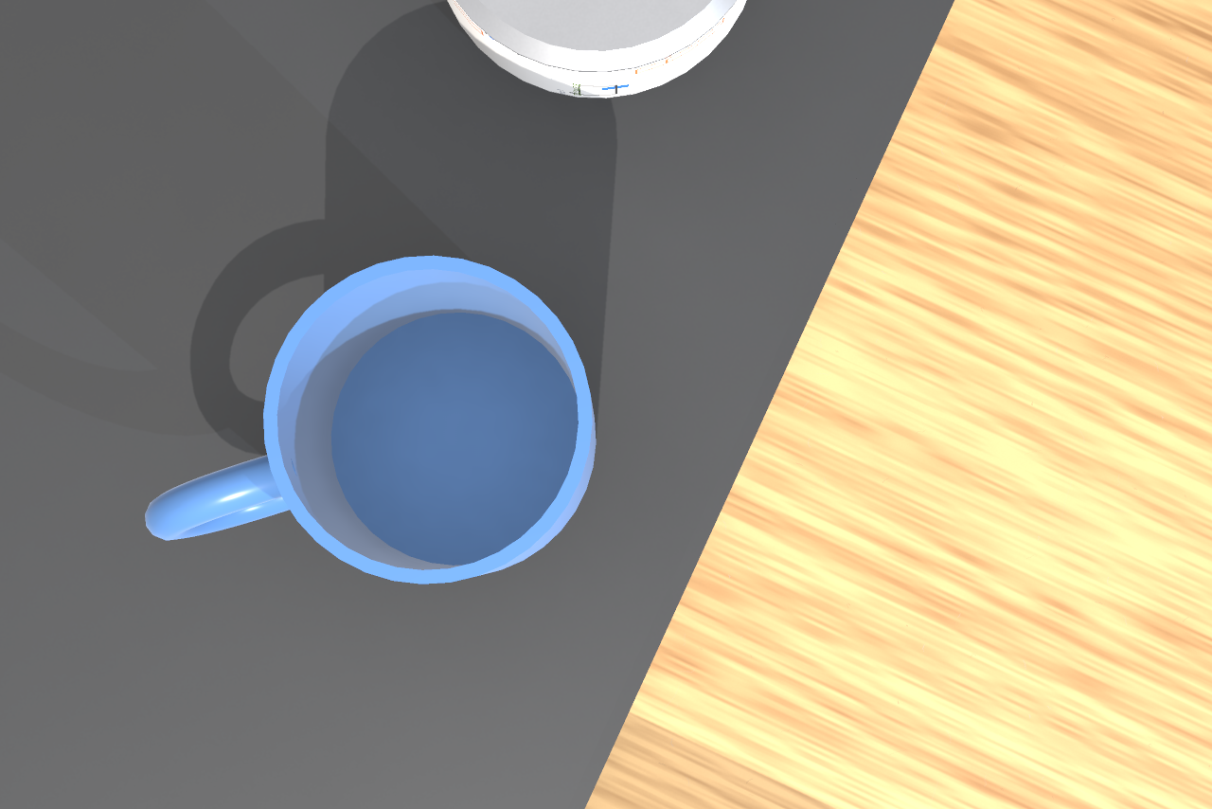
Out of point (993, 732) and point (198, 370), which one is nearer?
point (198, 370)

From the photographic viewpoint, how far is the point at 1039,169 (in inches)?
36.01

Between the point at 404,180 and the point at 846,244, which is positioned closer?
the point at 404,180

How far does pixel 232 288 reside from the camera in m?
0.47

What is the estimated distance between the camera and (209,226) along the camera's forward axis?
1.550 feet

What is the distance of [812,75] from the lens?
1.558 feet

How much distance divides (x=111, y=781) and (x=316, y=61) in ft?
0.64

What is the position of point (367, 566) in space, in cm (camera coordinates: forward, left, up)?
(38.7, 5.1, -3.5)

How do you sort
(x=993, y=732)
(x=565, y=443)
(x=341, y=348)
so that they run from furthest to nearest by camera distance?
1. (x=993, y=732)
2. (x=565, y=443)
3. (x=341, y=348)

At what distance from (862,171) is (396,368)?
13.2 centimetres

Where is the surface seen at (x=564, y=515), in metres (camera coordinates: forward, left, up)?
(0.416, 0.009, -0.026)

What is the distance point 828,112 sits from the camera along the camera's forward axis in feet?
1.55

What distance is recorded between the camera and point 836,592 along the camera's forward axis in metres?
0.90

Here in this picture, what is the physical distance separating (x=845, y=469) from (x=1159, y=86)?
9.96 inches

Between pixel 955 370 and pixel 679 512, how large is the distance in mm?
470

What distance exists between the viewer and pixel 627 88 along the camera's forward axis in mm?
463

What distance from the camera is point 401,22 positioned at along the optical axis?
47.6 centimetres

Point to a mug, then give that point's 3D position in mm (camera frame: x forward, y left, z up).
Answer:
(413, 427), at (464, 50, -6)
